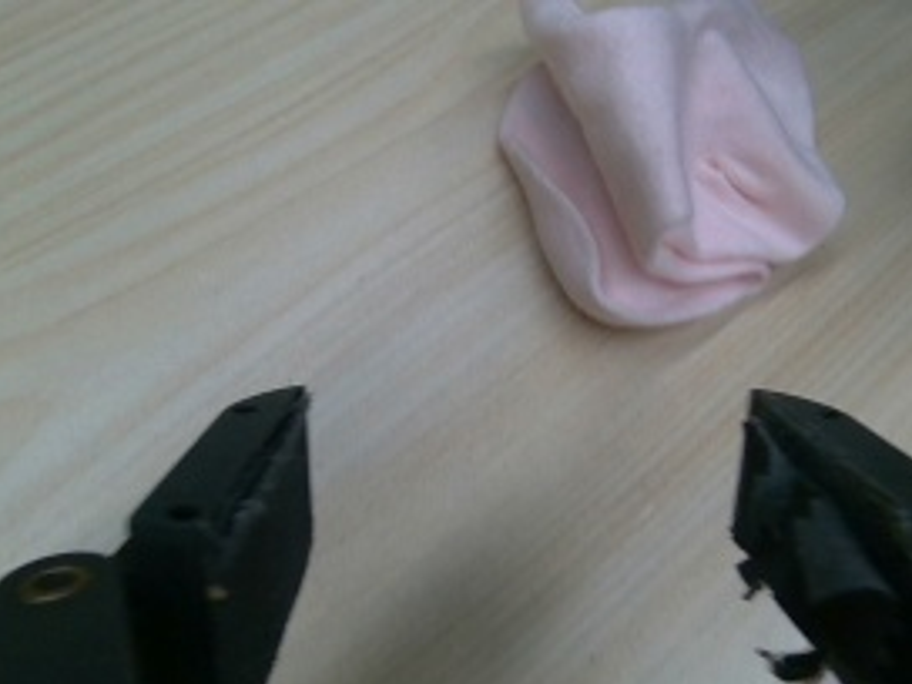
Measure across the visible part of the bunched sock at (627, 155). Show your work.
True size ≈ 7.4 cm
Endpoints: (520, 188), (808, 100)
Size in pixels = √((808 − 520)² + (188 − 100)²) = 301 px
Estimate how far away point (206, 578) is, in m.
0.066
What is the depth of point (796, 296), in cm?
17.0
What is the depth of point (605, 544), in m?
0.142
